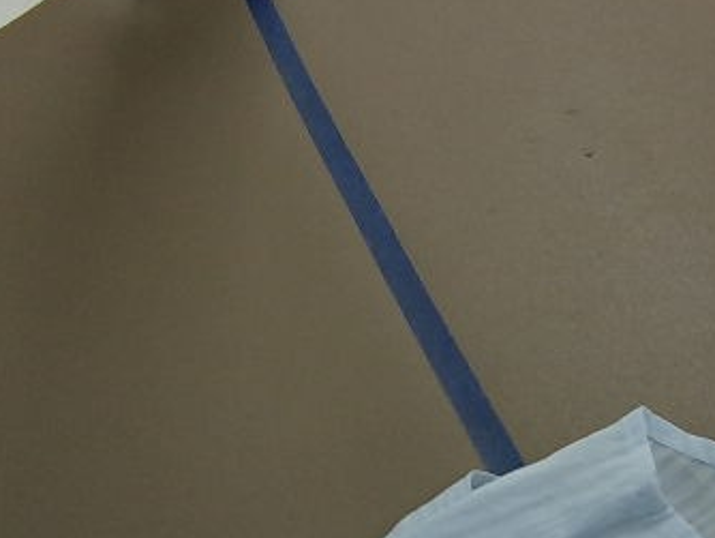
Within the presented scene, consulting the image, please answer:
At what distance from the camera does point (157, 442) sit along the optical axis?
0.306 meters

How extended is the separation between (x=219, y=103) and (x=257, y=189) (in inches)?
2.04

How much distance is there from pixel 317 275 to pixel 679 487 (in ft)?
0.450

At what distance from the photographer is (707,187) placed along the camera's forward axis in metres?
0.300

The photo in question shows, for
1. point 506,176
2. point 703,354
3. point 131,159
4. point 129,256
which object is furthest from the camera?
point 131,159

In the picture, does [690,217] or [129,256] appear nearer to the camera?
[690,217]

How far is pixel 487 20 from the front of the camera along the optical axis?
375 millimetres

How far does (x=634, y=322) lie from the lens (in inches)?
10.98

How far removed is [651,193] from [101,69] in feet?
0.778

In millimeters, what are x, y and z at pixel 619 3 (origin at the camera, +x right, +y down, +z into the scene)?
(95, -96, 359)

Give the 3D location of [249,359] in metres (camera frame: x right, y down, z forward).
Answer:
(-0.034, 0.028, 0.314)

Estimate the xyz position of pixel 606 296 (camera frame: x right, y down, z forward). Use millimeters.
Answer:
(74, 8, 287)

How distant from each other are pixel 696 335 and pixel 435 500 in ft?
0.285

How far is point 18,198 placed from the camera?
39.4 cm

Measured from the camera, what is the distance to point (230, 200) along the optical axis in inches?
14.14

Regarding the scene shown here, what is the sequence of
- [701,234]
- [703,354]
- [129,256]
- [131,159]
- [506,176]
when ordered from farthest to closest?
1. [131,159]
2. [129,256]
3. [506,176]
4. [701,234]
5. [703,354]

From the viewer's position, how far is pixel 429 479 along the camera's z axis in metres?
0.269

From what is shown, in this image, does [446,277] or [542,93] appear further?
[542,93]

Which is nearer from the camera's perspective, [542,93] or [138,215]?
[542,93]

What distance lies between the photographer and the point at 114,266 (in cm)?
35.7

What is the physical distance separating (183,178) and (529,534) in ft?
0.631

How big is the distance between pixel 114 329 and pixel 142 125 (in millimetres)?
95

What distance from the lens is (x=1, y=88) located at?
440 millimetres
